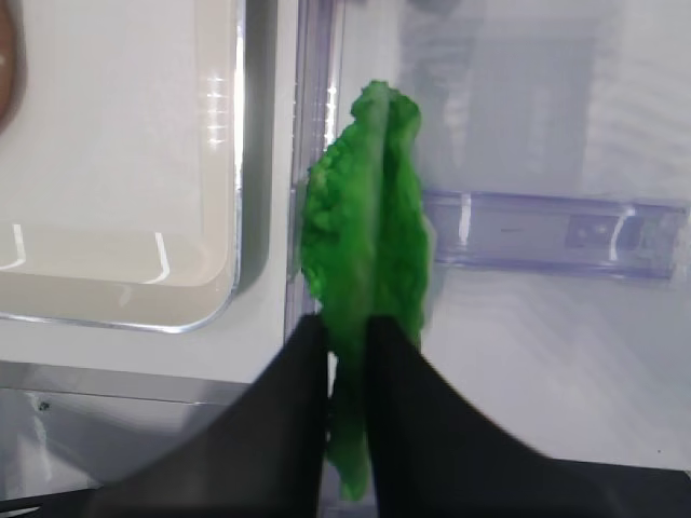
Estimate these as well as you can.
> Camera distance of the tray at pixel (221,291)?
22.8 cm.
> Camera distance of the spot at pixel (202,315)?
22.4 cm.
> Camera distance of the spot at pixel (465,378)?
25.3 cm.
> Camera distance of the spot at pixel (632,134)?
21.9 cm.
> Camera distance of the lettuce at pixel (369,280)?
11.7 cm.
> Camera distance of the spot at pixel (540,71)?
21.3 cm.
